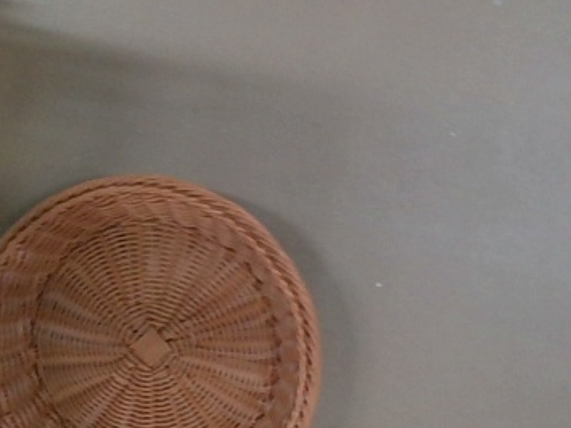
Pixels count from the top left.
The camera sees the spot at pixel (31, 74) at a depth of 22.0 in.
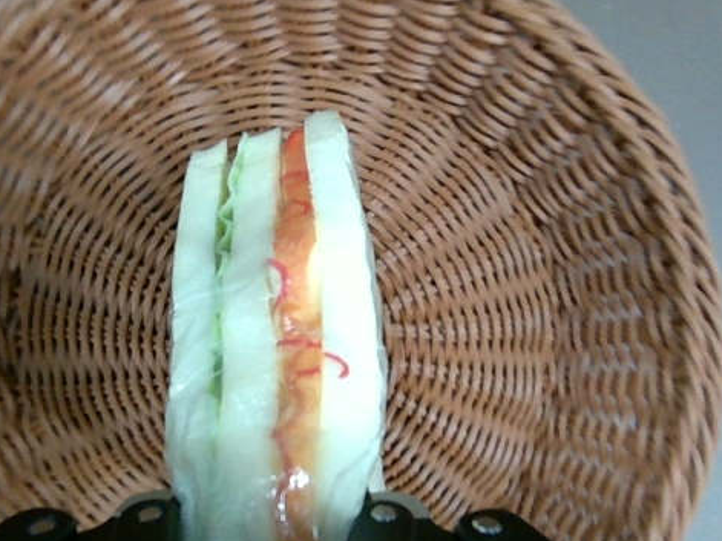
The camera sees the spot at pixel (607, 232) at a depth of 8.7 in.
